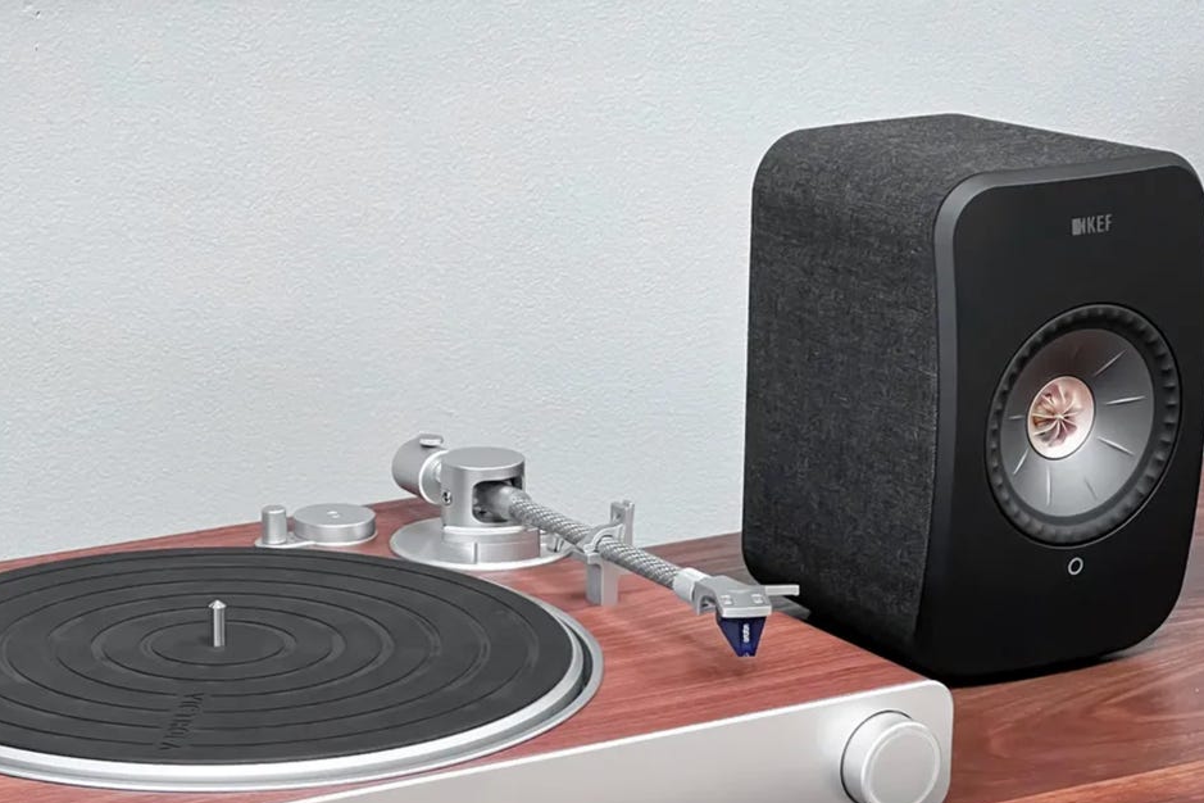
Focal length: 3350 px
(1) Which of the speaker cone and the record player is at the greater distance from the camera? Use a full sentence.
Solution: As for the speaker cone and the record player, the farther away is the speaker cone.
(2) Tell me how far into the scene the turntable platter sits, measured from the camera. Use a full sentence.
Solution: From where the picture was taken, the turntable platter is about 130 cm away.
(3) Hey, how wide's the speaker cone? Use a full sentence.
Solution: A gripper closing on the speaker cone needs an opening of about 11 cm.
